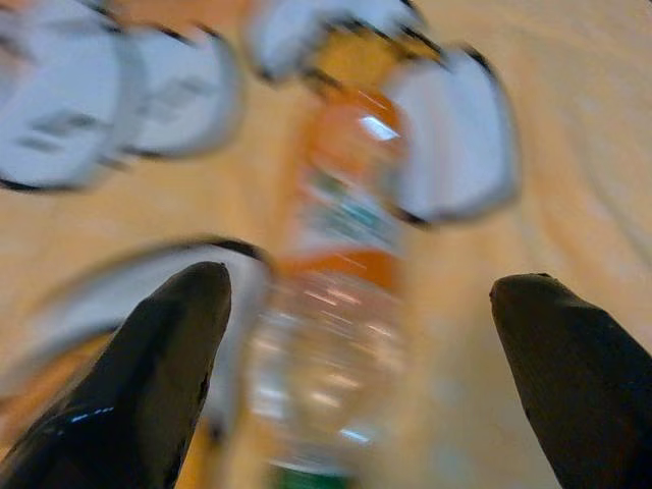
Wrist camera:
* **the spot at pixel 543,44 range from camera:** 10.4 inches
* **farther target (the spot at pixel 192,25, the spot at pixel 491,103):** the spot at pixel 192,25
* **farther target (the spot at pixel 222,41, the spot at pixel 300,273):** the spot at pixel 222,41
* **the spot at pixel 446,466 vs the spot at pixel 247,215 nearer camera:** the spot at pixel 446,466
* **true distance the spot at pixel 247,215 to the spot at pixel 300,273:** 2.0 inches
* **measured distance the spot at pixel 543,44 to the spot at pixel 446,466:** 10.2 inches
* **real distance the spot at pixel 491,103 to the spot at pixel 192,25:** 9.1 inches
